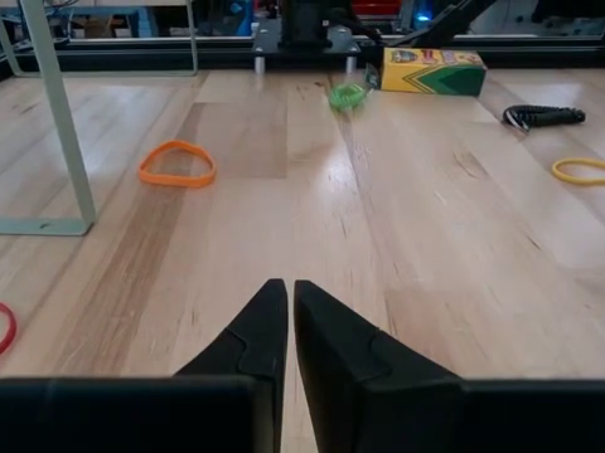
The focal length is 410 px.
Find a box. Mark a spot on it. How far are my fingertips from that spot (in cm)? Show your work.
Where the fingertips would meet: pixel (292, 301), depth ≈ 11.0 cm
Box: pixel (431, 71), depth ≈ 40.3 cm
Forward = object depth - fingertip depth = 40.3 - 11.0 = 29.3 cm
Right of the fingertips ≈ 16.6 cm
Down from the fingertips ≈ -17.7 cm
Straight-line distance = √(forward² + right² + down²) = √(29.3² + 16.6² + (-17.7)²) = 38.0 cm
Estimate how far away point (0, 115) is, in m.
0.40
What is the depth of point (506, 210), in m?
0.24
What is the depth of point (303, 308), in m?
0.09
